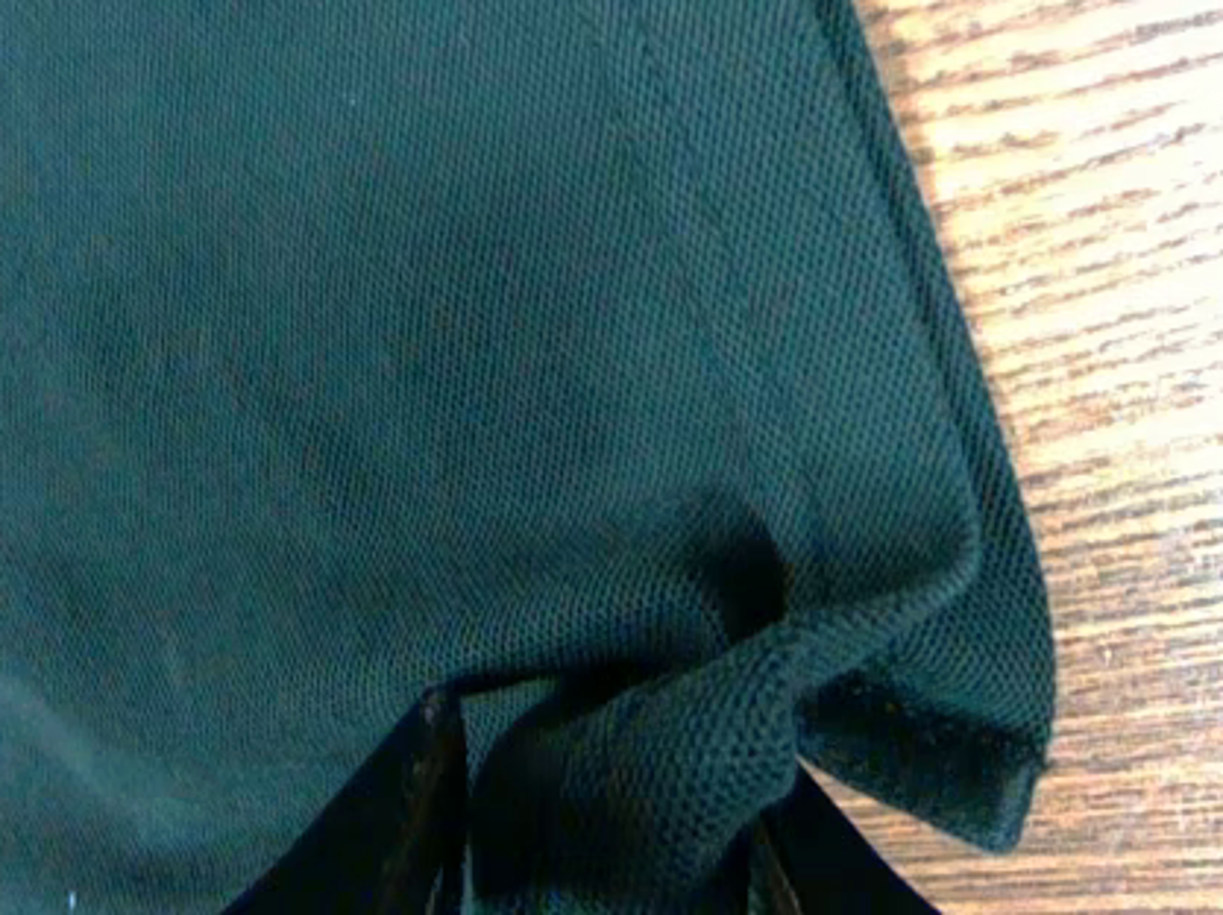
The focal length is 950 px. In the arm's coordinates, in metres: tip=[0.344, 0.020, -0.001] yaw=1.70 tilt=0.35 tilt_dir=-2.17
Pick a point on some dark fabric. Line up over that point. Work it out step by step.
Dark fabric: pixel (318, 329)
Spot straight below the gripper: (609, 707)
Error right in the picture ~ -0.035 m
Error up in the picture ~ 0.038 m
Picture right, in the arm's axes = (cos(yaw), sin(yaw)) = (cos(1.70), sin(1.70)) = (-0.129, 0.992)
Picture up, in the arm's axes = (-sin(yaw), cos(yaw)) = (-0.992, -0.129)
Move = error right * picture right + error up * picture up = -0.035 * (-0.129, 0.992) + 0.038 * (-0.992, -0.129) = (-0.033, -0.040) m
Target = tip + move = (0.344, 0.020) + (-0.033, -0.040) = (0.311, -0.020) m
Length of the move = sqrt((-0.033)**2 + (-0.040)**2) = 0.052 m
Lined up before the move (within 0.02 m)? 0.052 >= 0.02, so no
